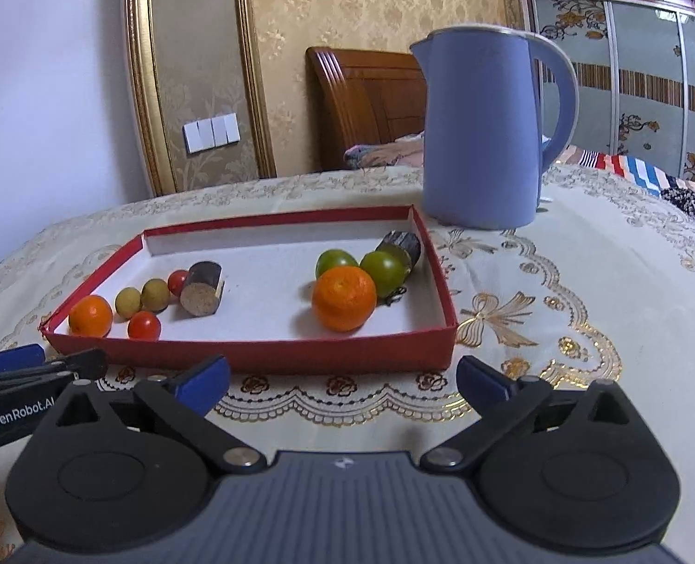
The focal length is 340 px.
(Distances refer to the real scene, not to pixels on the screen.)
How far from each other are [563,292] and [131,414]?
0.966ft

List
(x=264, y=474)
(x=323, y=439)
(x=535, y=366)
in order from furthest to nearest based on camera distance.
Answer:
(x=535, y=366) > (x=323, y=439) > (x=264, y=474)

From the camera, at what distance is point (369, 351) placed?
0.188 metres

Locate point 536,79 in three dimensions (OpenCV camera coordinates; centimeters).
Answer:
(22.4, -23.6, 31.0)

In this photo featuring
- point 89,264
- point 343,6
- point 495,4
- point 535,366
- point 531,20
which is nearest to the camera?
point 535,366

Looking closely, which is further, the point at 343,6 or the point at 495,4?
the point at 495,4

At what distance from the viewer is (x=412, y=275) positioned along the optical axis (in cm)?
28.6

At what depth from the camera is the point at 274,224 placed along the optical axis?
14.02 inches

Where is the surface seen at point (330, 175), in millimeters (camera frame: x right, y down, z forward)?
(-31, -196, 615)

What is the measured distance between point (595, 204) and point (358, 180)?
0.394m

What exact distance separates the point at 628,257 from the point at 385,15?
155.0 cm

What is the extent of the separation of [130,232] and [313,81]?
3.194ft

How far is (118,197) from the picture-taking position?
0.869 metres

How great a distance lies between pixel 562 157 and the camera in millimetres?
1625

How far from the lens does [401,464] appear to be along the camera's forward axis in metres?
0.056

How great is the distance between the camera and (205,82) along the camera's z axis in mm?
849

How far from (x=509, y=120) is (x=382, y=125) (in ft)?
3.484

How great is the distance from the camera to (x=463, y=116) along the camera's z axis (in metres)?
0.328

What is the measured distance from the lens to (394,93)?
1306mm

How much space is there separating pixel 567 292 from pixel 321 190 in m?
0.397

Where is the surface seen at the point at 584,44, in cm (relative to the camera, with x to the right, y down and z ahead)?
(230.0, -226.5, 212.4)

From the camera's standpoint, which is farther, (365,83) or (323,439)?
(365,83)

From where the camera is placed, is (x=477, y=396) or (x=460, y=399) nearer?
(x=477, y=396)
